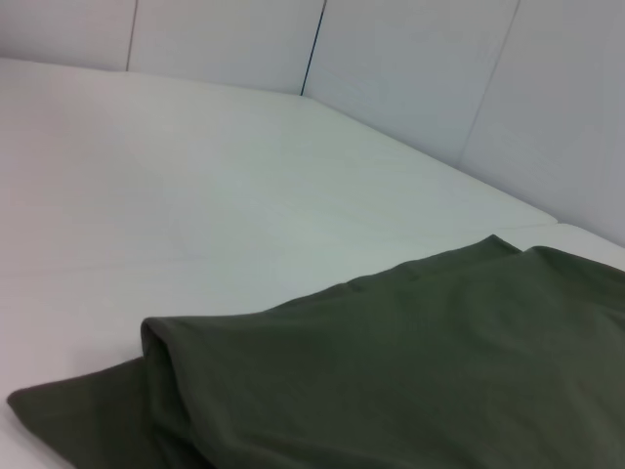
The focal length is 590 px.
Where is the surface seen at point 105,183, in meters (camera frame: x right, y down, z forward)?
(-0.173, -0.048, 0.517)

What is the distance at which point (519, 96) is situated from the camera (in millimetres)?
910

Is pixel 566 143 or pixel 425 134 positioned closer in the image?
pixel 566 143

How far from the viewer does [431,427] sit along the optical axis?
32.2cm

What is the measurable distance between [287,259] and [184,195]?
128mm

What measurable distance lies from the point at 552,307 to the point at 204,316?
0.975 feet

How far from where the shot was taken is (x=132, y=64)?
0.945 metres

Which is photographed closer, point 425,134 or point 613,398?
point 613,398

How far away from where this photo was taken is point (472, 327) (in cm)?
44.7

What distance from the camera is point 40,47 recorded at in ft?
2.766

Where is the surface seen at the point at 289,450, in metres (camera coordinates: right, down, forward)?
(-0.007, 0.097, 0.274)

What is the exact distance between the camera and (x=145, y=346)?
0.305 meters

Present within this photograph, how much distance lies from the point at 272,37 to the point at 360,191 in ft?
1.726

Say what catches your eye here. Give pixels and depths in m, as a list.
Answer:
- shirt (411, 371): 0.366 m

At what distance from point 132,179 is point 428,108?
2.071ft

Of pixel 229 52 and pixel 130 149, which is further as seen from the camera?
pixel 229 52

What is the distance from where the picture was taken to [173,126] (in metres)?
0.737

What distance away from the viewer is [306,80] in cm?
121.6
